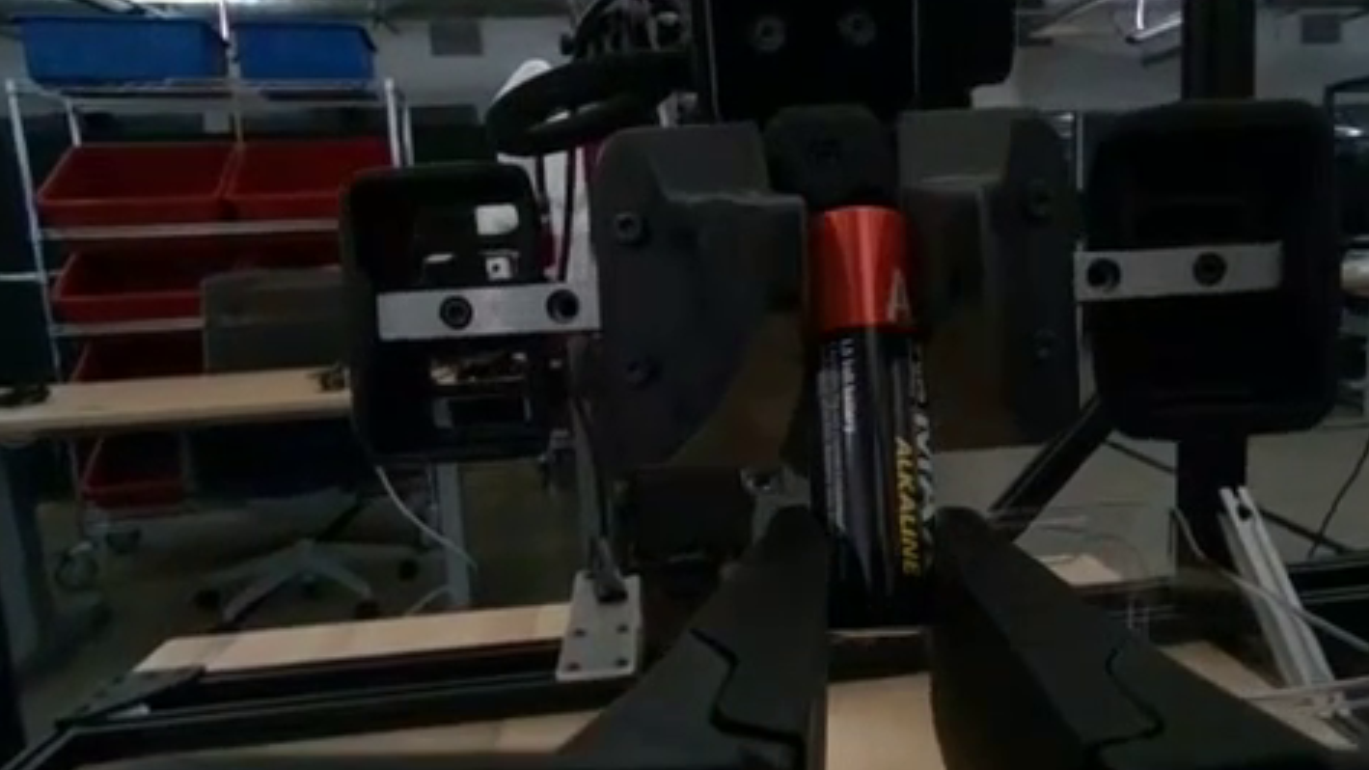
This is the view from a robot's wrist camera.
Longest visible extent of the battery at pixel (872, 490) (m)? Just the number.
0.050
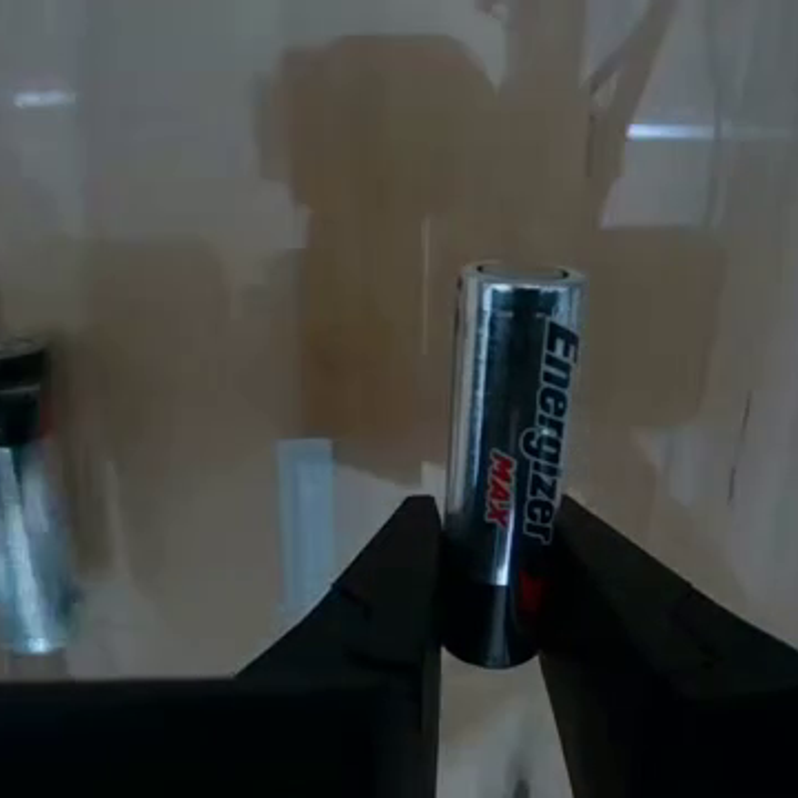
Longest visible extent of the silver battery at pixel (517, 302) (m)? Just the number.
0.036
